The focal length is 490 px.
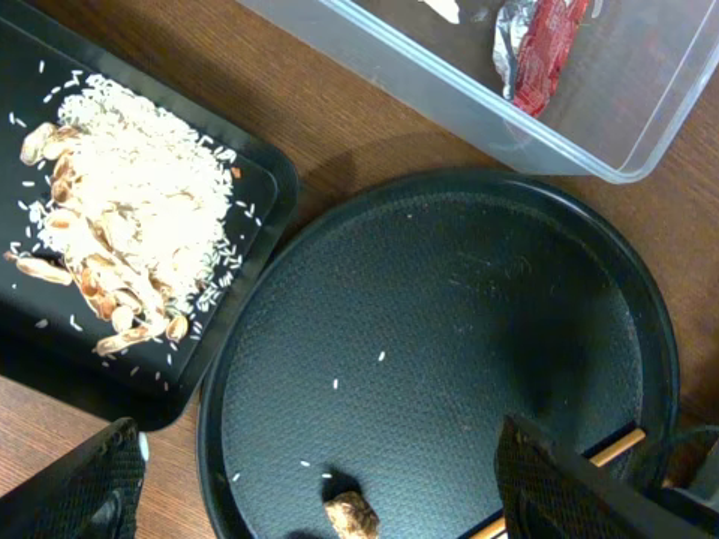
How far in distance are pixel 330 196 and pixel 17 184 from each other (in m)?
0.195

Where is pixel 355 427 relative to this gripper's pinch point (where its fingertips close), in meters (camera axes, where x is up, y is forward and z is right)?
(-0.080, 0.257, 0.005)

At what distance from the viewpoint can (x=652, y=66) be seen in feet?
0.977

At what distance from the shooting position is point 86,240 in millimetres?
289

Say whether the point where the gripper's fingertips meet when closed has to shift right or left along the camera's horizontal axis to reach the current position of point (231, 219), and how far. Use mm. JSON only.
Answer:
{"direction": "left", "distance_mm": 76}

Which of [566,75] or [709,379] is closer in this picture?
[566,75]

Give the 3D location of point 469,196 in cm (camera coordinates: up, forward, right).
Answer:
(5.1, 34.9, 7.7)

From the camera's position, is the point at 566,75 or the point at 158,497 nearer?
the point at 158,497

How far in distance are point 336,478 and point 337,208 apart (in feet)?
0.638

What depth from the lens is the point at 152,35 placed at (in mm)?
292

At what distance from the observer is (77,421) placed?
305 millimetres

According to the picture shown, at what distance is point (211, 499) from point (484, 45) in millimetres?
365

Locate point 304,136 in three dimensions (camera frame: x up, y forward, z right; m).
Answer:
(0.088, 0.323, -0.037)

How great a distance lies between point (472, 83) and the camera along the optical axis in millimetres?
243

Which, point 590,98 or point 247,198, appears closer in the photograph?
point 247,198

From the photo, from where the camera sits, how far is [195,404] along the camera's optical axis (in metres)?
0.324

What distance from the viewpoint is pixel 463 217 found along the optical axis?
1.154 ft

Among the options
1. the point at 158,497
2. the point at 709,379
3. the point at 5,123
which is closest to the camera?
the point at 5,123

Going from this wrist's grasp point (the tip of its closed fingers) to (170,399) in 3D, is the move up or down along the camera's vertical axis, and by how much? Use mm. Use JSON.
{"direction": "down", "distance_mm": 52}

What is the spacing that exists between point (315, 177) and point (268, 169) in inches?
1.26

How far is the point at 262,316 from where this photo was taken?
325 millimetres

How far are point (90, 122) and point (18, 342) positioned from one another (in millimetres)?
145

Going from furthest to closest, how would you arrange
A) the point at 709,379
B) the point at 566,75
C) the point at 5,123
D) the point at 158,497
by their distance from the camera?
the point at 709,379 → the point at 566,75 → the point at 158,497 → the point at 5,123

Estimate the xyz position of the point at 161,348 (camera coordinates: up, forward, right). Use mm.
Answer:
(-52, 309, -130)

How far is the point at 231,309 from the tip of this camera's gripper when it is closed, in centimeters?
23.4

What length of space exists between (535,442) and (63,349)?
30.6 centimetres

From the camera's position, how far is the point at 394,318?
0.349 metres
